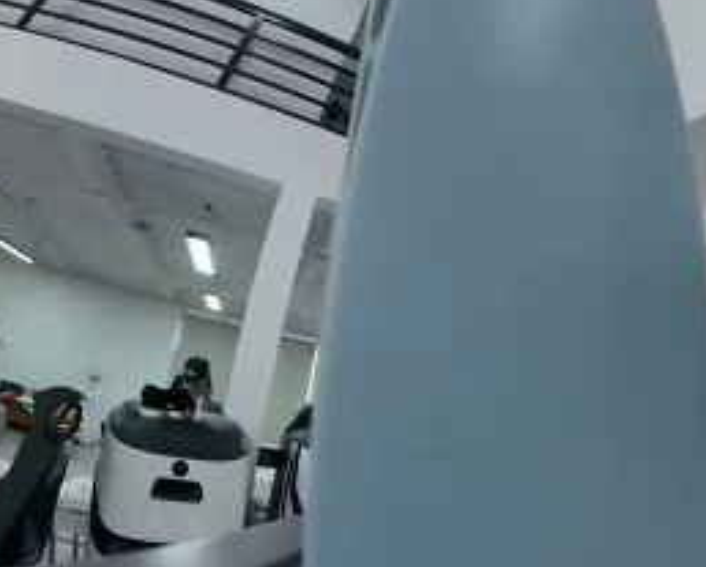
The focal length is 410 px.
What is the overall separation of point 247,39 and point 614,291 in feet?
10.973

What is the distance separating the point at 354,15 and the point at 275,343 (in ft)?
8.993

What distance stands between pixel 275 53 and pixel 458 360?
131.52 inches

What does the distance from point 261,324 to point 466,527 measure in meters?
2.328

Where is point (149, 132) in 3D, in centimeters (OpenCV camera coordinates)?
(-120.2, -84.4, 237.6)

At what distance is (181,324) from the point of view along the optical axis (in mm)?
6396

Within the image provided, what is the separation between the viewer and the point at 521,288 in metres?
0.055

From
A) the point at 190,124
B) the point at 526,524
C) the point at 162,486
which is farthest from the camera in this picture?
the point at 190,124

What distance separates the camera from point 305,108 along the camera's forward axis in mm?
2914

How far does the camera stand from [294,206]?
98.74 inches

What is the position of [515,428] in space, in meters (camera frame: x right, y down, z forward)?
(0.021, 0.020, 0.051)

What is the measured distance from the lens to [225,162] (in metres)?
2.460

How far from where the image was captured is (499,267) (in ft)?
0.187

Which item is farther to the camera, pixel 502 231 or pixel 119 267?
pixel 119 267

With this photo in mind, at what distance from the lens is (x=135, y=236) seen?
445.0 centimetres

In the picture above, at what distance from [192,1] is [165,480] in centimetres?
299.9

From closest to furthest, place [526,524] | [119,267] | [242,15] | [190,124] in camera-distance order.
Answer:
1. [526,524]
2. [190,124]
3. [242,15]
4. [119,267]

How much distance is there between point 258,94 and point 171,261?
110.28 inches

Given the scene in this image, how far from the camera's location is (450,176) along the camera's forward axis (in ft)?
0.206

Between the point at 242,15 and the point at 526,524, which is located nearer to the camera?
the point at 526,524

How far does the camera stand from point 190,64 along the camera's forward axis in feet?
8.700

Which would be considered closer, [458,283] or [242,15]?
[458,283]

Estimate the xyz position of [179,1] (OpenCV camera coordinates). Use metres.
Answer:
(-1.336, -1.933, 2.703)
